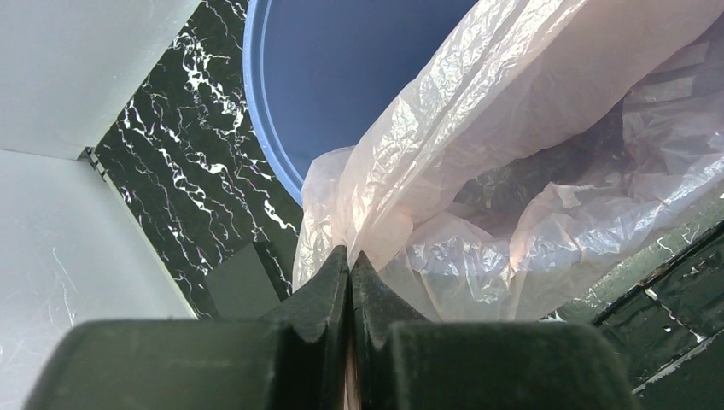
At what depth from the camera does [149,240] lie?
60.8 centimetres

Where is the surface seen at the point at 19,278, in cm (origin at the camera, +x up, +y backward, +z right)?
(-8.9, -46.1, -42.6)

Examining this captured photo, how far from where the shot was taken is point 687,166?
142mm

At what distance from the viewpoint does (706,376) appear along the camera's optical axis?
1.110ft

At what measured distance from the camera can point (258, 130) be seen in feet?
0.672

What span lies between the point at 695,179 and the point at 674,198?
11 mm

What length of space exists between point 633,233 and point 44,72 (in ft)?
2.447

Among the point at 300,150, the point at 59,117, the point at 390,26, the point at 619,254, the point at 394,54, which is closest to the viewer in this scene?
the point at 619,254

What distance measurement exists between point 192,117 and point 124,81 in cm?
16.4

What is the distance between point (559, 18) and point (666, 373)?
0.390 m

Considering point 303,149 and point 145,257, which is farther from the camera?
point 145,257

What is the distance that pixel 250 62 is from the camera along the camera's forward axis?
0.690ft

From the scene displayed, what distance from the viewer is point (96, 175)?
0.676m

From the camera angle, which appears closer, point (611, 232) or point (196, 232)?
point (611, 232)

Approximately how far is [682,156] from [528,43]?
8.4 cm

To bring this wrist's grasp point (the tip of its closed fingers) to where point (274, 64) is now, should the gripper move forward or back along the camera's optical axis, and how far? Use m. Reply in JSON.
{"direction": "forward", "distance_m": 0.076}

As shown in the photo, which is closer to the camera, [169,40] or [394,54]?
[394,54]

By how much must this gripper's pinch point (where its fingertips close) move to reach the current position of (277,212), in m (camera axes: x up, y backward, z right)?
(0.013, -0.370, -0.107)

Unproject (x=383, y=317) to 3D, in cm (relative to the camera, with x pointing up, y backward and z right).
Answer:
(-2.3, -7.9, 0.6)

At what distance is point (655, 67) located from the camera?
0.598ft

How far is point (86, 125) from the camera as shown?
655 mm

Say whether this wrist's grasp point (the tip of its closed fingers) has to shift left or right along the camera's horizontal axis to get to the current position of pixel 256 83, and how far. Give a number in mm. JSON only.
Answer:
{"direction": "left", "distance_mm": 54}

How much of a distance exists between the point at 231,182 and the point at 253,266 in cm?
13.8

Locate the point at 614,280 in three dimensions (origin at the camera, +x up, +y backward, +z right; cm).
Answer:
(-7.3, -37.0, 26.3)

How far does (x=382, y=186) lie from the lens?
0.138 m

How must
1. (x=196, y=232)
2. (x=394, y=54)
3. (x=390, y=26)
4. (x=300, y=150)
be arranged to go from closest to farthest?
(x=300, y=150), (x=390, y=26), (x=394, y=54), (x=196, y=232)

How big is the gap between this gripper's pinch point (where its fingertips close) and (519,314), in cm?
8.4
